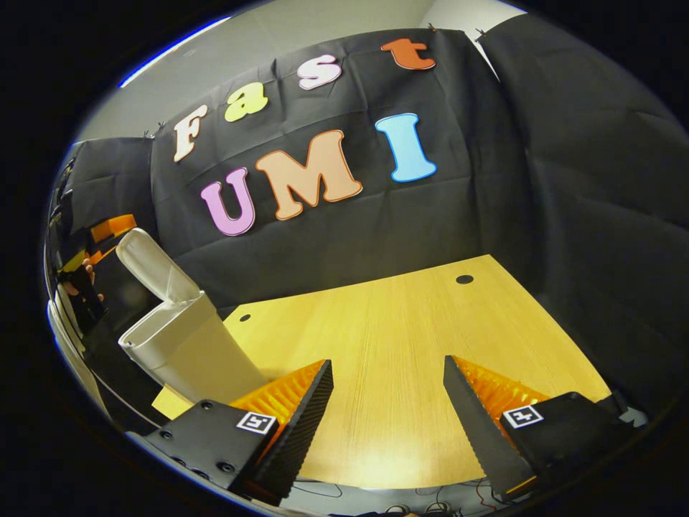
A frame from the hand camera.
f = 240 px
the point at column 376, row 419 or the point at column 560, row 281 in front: the point at column 376, row 419
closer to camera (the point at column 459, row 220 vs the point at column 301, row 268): the point at column 459, row 220
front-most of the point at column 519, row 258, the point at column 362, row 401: the point at column 362, row 401
